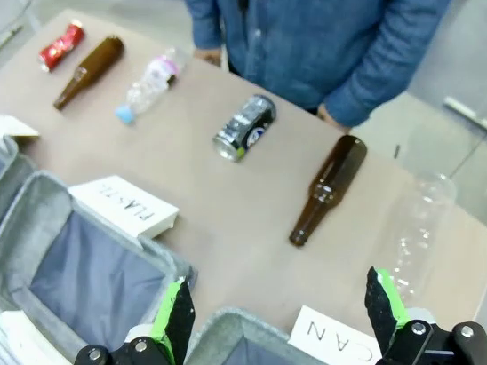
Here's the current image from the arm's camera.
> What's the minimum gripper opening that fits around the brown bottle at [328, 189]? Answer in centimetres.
Something like 5.1 cm.
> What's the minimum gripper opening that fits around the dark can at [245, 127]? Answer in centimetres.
Something like 5.7 cm.
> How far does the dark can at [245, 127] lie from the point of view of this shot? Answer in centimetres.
49.6 cm from the camera.
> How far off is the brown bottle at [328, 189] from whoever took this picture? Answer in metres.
0.465 m, roughly.
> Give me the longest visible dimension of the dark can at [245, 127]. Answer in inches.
4.8 in, roughly.
